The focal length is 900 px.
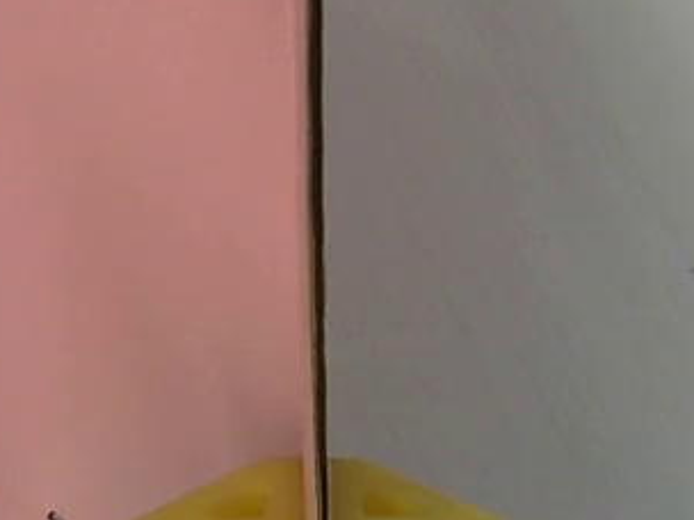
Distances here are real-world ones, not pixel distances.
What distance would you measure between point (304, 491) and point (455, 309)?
0.501 feet

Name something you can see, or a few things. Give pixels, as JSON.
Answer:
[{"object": "paper box", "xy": [90, 67]}]

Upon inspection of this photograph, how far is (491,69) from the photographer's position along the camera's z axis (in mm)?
244

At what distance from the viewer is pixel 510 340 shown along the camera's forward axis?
23.7 centimetres

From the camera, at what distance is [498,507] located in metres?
0.23

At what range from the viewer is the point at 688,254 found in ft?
0.84

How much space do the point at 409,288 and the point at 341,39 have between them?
0.220ft

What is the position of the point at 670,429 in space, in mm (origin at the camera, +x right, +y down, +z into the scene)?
(86, 45, 249)

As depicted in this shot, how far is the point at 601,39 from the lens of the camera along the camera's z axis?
10.07 inches

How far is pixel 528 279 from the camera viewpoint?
241 millimetres

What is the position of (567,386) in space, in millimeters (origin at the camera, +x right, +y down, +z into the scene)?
(57, 32, 241)

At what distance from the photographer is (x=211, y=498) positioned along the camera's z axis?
0.08 meters

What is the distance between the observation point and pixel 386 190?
231 millimetres

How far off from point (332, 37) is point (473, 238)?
6.4 centimetres
